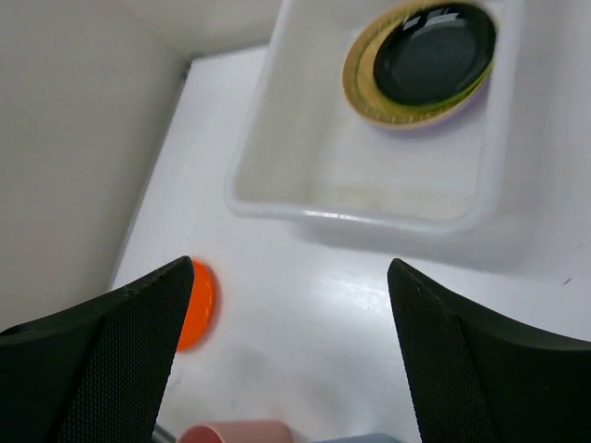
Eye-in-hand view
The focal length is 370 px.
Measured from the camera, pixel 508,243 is 38.2 centimeters away.
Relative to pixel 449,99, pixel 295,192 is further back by 11.9 centimeters.
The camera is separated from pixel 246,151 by 47.0 centimeters.
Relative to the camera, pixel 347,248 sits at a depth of 48.6 centimeters.
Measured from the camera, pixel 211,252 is 62.5 centimeters away.
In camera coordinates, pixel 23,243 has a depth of 67.5 centimeters.
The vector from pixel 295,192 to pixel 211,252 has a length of 19.3 centimeters.
